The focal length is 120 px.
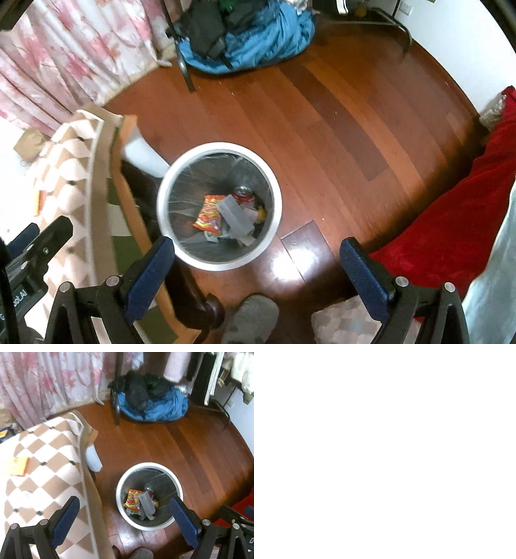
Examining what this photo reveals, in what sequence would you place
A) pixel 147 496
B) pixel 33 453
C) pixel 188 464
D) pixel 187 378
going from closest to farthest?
pixel 33 453
pixel 147 496
pixel 188 464
pixel 187 378

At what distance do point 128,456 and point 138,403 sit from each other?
13.82 inches

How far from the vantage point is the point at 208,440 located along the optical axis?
36.33 inches

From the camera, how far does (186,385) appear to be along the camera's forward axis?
76.9 centimetres

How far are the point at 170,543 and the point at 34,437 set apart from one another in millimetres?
793

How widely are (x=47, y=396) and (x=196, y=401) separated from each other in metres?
1.219

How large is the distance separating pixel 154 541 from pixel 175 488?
35.0 centimetres

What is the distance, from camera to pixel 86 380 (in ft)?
2.809

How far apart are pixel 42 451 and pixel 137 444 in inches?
25.15

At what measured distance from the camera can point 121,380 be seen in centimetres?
85.6

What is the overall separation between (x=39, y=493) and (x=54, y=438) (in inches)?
5.90

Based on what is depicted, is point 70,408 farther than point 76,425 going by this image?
Yes

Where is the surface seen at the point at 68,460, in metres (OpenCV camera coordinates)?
(-0.133, 0.010, 0.250)

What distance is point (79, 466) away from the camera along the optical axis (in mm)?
284

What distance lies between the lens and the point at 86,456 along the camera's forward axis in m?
0.522

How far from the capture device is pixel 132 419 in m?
0.938

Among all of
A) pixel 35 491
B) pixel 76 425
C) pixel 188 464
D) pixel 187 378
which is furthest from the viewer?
pixel 187 378

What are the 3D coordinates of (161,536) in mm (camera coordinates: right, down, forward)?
(196, 440, 532)

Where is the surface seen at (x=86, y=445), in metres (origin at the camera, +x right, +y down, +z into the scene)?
(-0.161, -0.040, 0.460)

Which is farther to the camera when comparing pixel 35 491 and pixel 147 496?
pixel 147 496

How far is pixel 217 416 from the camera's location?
3.884 feet

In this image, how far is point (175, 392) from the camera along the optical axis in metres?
0.764

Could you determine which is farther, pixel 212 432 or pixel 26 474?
pixel 212 432
